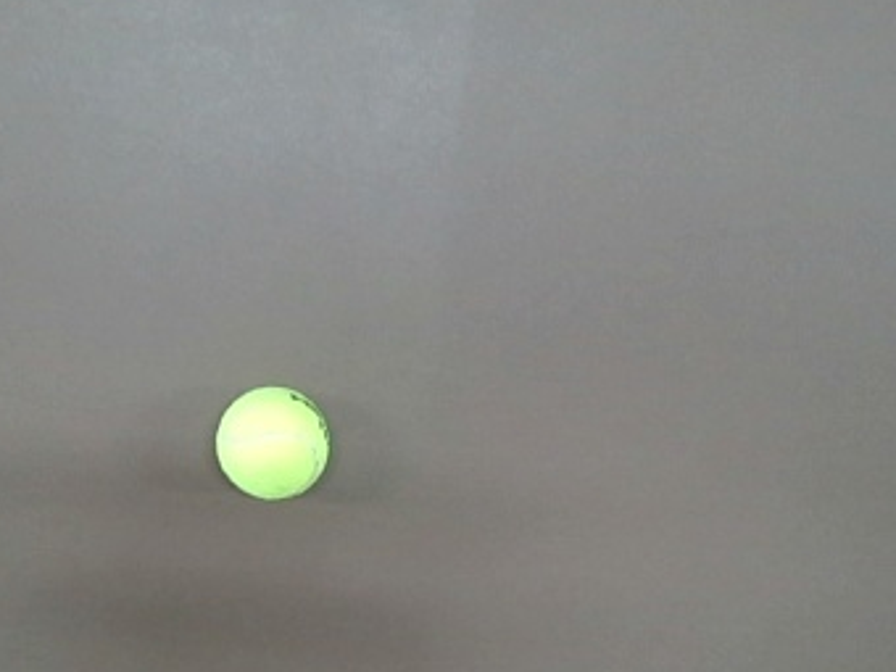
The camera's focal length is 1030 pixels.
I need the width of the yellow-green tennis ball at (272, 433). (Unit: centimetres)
Looks like 6.4 centimetres.
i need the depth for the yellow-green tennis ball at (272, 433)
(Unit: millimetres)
583 millimetres from the camera.
